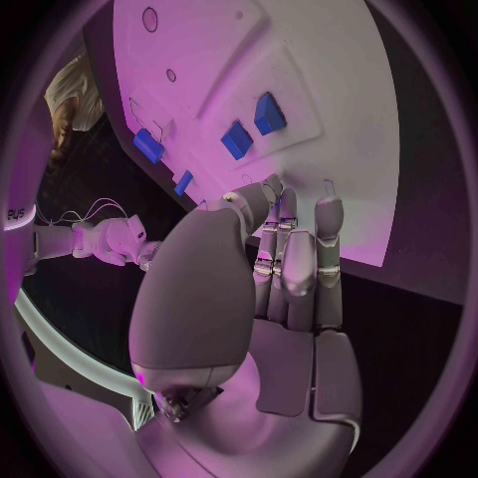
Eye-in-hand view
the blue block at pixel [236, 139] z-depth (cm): 9.6
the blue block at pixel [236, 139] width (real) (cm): 2.1
